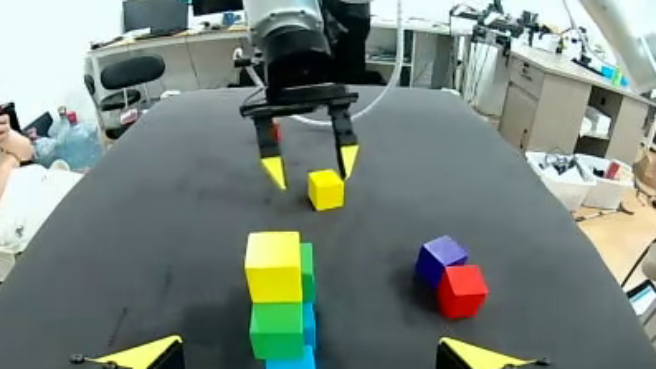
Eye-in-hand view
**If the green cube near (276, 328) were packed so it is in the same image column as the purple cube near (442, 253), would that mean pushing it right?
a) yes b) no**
a

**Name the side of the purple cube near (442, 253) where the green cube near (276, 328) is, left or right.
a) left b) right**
a

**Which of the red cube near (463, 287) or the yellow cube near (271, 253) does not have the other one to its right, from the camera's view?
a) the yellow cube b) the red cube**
b

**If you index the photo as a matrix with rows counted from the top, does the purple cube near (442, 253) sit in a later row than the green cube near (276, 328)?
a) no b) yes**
a

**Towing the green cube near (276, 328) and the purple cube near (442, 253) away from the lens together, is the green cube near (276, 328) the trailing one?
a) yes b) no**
a

